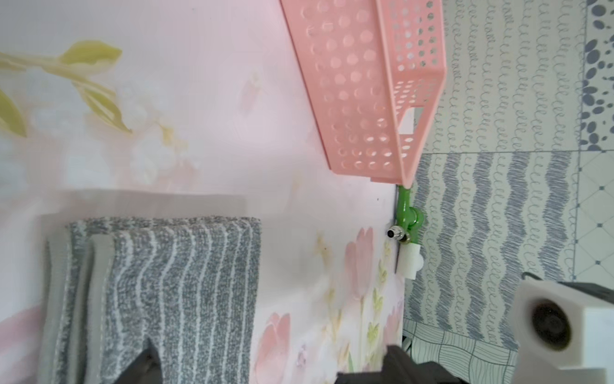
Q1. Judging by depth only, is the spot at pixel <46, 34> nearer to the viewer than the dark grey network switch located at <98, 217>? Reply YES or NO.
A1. no dark grey network switch visible

